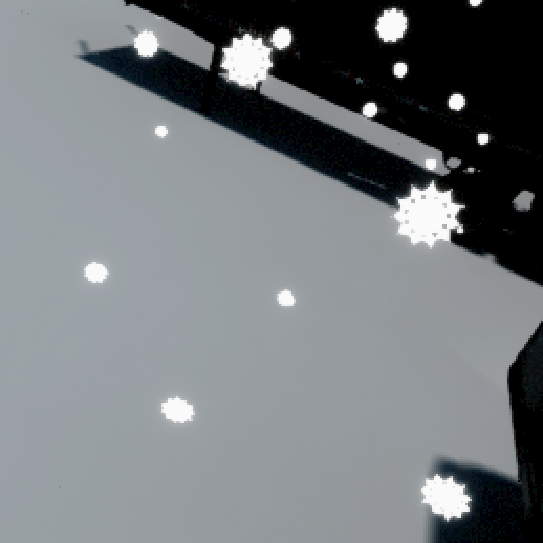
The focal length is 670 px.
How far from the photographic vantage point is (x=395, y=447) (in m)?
6.04

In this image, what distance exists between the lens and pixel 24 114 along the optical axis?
959cm

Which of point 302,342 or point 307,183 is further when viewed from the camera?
point 307,183

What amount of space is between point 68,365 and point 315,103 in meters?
9.39

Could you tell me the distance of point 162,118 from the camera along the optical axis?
10953 mm

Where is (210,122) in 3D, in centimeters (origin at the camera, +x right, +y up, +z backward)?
(-103, 234, -1138)

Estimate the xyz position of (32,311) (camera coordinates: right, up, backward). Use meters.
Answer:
(-2.24, -0.38, -6.10)

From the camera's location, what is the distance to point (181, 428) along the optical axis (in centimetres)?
541

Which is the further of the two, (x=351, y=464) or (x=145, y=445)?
(x=351, y=464)

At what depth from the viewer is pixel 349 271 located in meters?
8.54

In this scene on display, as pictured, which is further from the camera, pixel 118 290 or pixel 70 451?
pixel 118 290

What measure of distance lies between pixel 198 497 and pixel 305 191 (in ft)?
20.0

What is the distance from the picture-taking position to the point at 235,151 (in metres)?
10.6

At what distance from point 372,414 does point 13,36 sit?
31.6 feet

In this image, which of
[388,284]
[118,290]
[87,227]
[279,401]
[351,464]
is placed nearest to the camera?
[351,464]

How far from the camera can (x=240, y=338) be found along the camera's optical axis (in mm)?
6704

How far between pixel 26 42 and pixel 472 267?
838cm

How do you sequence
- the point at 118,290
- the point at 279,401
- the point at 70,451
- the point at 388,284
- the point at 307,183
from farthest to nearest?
the point at 307,183, the point at 388,284, the point at 118,290, the point at 279,401, the point at 70,451

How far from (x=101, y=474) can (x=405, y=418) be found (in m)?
3.05

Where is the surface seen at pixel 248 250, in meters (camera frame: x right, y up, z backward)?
(-0.30, 0.21, -8.25)

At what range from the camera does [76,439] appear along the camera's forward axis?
4964mm

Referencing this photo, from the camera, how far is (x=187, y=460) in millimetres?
5138

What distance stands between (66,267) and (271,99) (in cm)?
739
